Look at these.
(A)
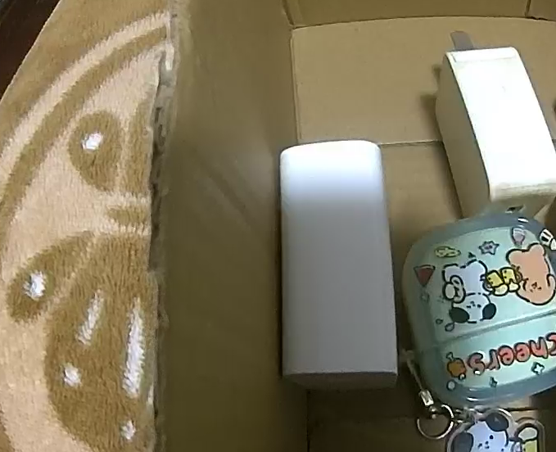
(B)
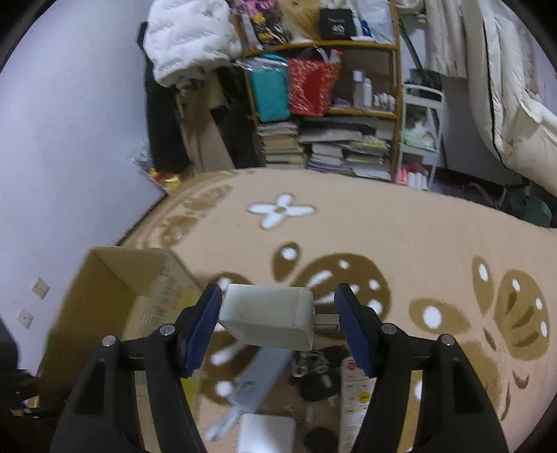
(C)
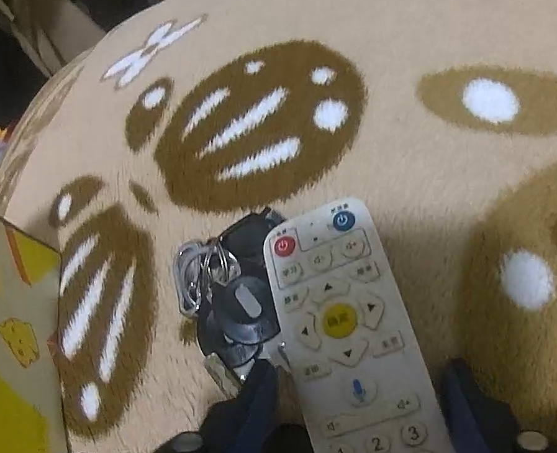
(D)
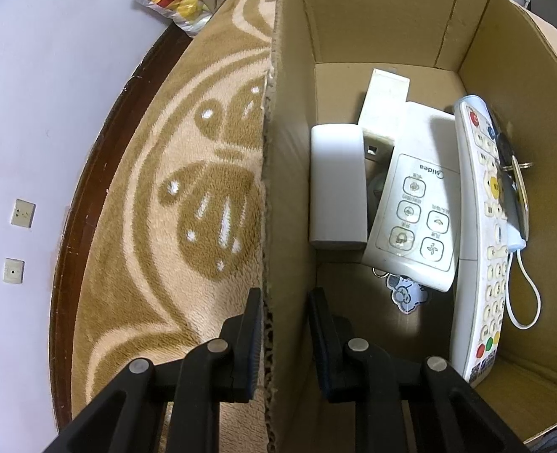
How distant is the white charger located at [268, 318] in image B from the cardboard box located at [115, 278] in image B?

23.7 cm

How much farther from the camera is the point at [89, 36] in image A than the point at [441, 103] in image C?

12.4 cm

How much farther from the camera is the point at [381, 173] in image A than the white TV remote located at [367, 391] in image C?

2.9 cm

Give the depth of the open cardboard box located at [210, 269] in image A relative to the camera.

8.2 cm

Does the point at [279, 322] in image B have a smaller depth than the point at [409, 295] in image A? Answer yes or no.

Yes

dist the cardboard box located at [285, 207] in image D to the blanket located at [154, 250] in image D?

17.3 cm

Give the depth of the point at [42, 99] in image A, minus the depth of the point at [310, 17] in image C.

4.2 cm

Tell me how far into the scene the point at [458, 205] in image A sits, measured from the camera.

17.2 cm

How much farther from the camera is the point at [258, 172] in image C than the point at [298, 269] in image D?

8.1 cm

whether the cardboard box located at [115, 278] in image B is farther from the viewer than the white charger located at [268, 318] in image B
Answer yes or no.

Yes

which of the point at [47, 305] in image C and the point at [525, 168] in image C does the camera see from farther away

The point at [47, 305] in image C

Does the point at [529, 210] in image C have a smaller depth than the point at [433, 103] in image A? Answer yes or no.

Yes

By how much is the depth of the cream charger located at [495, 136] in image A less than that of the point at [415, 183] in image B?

76.0 cm

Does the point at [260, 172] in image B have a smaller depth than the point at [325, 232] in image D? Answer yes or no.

No

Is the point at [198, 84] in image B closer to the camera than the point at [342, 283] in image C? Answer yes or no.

No

